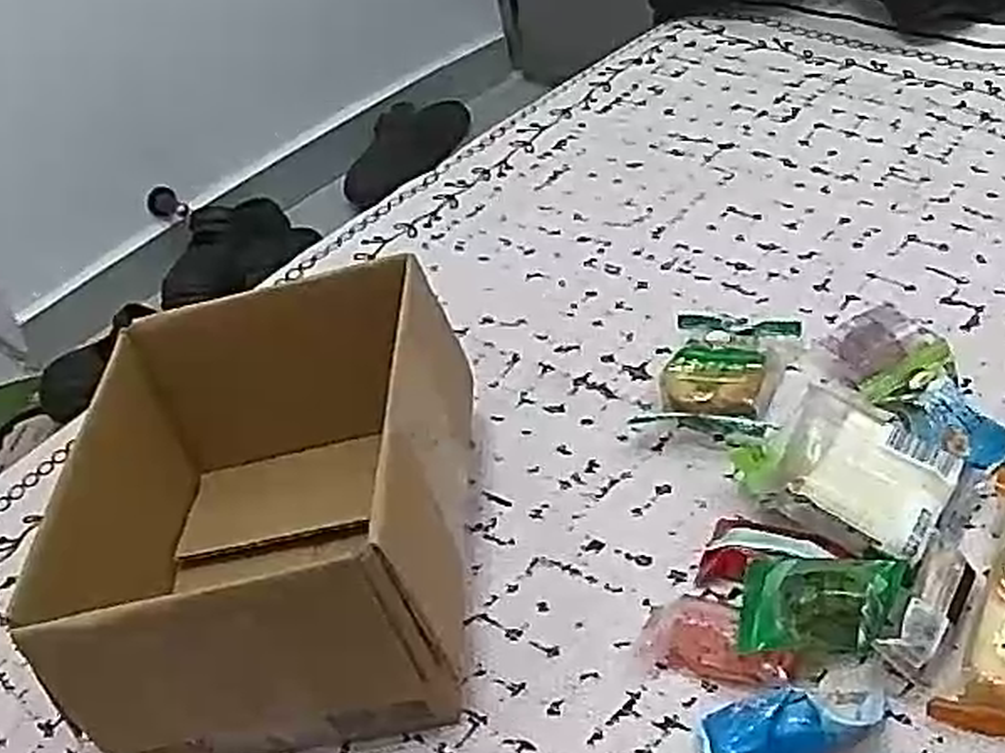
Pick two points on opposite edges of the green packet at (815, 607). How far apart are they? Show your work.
True size ≈ 5.7 cm
Endpoints: (741, 607), (897, 609)
Size in pixels = sqrt((897 - 741)^2 + (609 - 607)^2) = 156 px
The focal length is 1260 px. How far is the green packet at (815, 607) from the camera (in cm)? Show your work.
Depth = focal length * true size / size in pixels = 1260 * 5.7 / 156 = 46.0 cm
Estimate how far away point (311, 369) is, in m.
0.583
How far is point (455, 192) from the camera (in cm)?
77.1
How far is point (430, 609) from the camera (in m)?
0.446
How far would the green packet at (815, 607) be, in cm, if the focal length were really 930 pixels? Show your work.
Depth = focal length * true size / size in pixels = 930 * 5.7 / 156 = 34.0 cm
